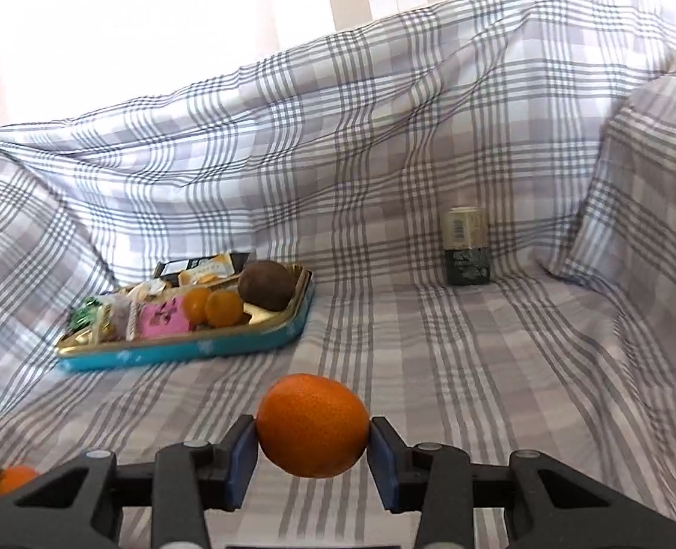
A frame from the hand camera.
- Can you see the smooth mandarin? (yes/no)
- yes
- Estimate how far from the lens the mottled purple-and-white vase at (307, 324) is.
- I don't see any mottled purple-and-white vase in this image.
